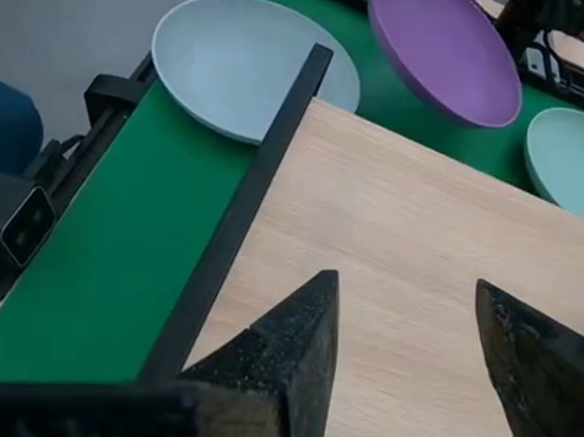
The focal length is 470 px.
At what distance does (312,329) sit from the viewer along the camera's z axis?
0.252 ft

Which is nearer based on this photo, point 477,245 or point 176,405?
point 176,405

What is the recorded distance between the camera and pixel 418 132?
492 mm

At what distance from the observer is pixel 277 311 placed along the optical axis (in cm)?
8.4

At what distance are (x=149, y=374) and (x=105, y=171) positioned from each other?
0.270m

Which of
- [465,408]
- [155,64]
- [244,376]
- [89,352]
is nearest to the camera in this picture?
[244,376]

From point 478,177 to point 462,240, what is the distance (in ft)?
0.165

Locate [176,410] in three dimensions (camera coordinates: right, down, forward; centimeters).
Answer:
(-0.9, 1.5, 3.8)

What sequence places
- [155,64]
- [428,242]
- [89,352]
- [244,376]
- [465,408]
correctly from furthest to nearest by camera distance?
[155,64], [89,352], [428,242], [465,408], [244,376]

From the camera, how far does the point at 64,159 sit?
368 mm

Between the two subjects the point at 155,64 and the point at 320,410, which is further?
the point at 155,64

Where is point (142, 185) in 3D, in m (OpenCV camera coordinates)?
(-0.114, -0.026, 0.384)

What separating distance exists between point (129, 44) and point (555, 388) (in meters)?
1.799

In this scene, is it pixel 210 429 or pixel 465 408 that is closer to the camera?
pixel 210 429

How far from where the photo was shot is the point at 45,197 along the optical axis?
0.325 metres

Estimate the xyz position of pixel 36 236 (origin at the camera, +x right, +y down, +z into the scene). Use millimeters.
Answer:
(-164, 12, 329)

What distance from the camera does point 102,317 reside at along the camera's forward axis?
32.6cm

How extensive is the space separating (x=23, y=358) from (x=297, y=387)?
29.2 centimetres

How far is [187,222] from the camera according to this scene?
37.6 centimetres

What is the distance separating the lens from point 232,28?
48.2cm

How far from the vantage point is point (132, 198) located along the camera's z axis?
1.233ft

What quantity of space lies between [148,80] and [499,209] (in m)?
0.336

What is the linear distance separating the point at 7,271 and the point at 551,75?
2.039 feet
